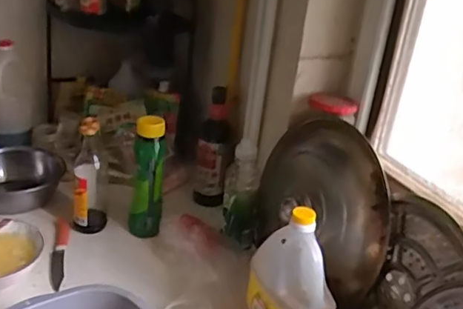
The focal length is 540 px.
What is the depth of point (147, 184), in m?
1.041
